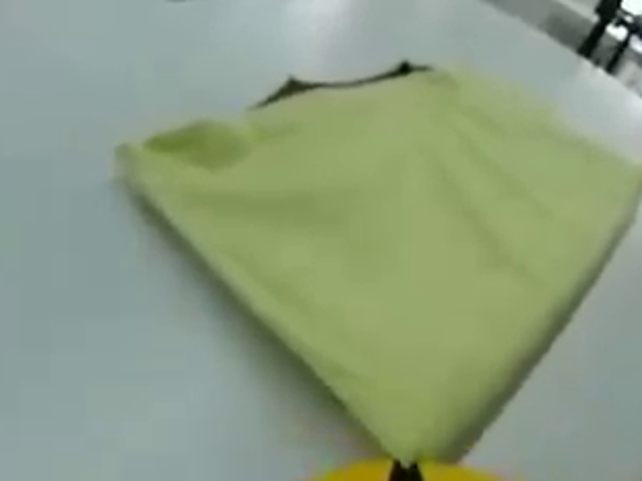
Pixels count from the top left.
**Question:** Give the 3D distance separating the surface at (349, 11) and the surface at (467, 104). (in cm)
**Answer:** roughly 25.2 centimeters

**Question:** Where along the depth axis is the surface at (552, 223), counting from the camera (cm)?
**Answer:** roughly 23.5 centimeters

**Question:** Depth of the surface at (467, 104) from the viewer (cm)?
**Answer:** roughly 33.2 centimeters

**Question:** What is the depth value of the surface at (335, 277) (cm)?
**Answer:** roughly 17.5 centimeters

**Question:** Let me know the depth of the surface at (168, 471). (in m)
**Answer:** roughly 0.120 meters

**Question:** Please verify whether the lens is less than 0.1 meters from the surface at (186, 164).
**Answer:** no

